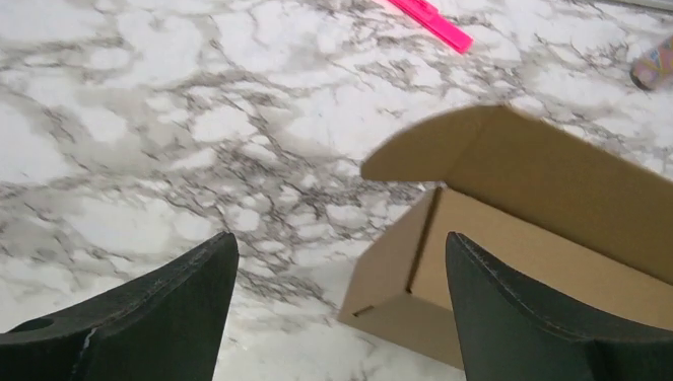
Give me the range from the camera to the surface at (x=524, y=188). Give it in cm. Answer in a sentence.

The surface at (x=524, y=188) lies at roughly 21.5 centimeters from the camera.

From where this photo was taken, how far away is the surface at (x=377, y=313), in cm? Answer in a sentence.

The distance between the lens and the surface at (x=377, y=313) is 27.8 centimeters.

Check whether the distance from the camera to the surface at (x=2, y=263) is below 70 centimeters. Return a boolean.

true

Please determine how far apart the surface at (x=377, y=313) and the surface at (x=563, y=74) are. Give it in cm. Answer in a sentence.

In the real scene, the surface at (x=377, y=313) and the surface at (x=563, y=74) are separated by 42.9 centimeters, point to point.

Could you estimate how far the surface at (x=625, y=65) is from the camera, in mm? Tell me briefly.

The depth of the surface at (x=625, y=65) is 564 millimeters.

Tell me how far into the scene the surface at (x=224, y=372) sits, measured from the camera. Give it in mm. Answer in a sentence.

In camera coordinates, the surface at (x=224, y=372) has a depth of 344 millimeters.

